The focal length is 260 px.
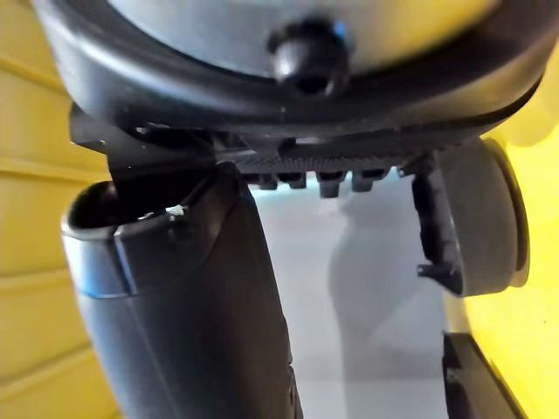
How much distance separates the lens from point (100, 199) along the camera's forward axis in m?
0.070

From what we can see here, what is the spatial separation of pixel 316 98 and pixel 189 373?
7.1cm

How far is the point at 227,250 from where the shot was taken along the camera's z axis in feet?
0.198

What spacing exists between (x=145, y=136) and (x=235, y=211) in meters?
0.031

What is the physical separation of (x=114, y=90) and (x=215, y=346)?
0.063 meters

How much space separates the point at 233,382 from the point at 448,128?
0.088m

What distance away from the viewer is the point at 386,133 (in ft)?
0.223

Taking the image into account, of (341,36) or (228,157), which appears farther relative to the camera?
(228,157)

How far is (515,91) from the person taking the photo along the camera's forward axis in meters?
0.062

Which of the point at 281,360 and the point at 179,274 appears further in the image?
the point at 281,360

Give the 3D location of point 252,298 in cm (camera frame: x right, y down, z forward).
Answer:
(-0.9, 2.3, 7.2)

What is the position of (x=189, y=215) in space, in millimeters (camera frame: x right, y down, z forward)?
(-20, 0, 56)

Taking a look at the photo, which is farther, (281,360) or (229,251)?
(281,360)

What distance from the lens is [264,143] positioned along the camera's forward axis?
6.9 cm

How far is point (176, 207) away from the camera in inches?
2.23

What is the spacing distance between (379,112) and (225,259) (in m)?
0.047

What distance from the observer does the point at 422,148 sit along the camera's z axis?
7.4 cm

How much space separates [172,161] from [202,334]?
45 mm

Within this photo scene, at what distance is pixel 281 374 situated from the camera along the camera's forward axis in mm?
87

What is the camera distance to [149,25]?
51mm

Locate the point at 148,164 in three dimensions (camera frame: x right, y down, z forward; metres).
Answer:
(-0.037, -0.013, 0.072)
